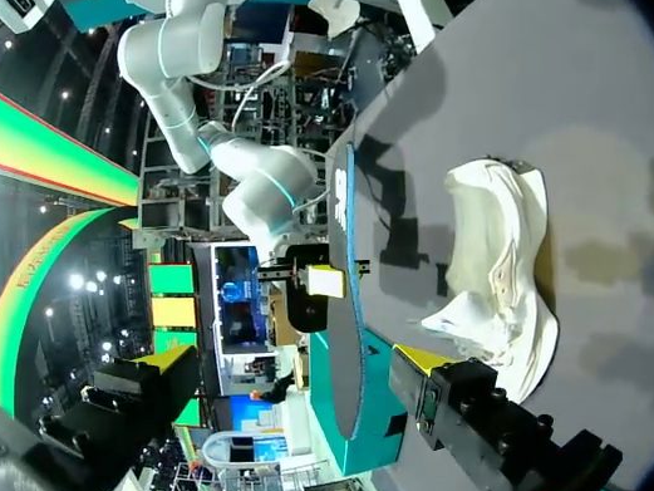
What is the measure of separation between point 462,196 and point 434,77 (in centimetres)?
28.1

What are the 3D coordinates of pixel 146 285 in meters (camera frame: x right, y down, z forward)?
(-4.768, 1.043, 5.818)

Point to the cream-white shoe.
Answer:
(497, 255)

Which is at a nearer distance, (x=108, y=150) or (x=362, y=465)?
(x=362, y=465)

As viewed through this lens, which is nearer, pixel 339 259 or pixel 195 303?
pixel 339 259

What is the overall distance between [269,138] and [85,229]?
174.99 inches

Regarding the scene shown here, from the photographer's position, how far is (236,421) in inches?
224.20

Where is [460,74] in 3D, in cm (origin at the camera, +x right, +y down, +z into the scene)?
(21.7, -27.1, 32.0)

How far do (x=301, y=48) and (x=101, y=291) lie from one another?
678.5 centimetres

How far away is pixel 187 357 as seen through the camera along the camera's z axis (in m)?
0.09

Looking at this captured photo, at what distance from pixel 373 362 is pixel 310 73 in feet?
10.18

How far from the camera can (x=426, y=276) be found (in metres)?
0.47

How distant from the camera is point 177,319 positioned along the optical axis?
5933 mm

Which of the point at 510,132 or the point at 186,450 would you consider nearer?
the point at 510,132

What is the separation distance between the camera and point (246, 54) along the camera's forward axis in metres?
4.38

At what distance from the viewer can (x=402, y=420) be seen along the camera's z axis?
1.556 ft

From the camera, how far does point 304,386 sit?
11.875 feet

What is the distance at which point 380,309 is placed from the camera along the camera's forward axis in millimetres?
637
